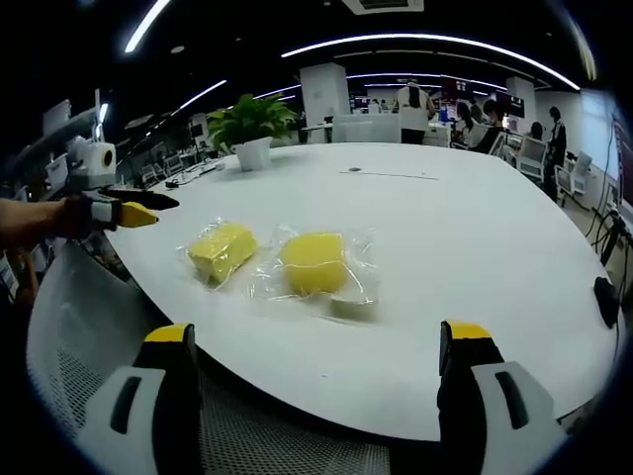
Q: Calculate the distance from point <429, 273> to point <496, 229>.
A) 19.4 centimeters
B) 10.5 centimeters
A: A
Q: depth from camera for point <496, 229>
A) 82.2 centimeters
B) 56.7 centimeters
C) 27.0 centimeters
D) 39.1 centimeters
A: C
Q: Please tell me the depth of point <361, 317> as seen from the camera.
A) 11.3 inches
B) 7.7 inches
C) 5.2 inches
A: B
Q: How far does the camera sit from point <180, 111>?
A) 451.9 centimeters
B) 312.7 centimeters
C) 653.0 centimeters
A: A
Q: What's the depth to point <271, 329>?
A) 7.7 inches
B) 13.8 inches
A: A
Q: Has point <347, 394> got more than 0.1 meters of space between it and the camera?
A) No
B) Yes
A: B
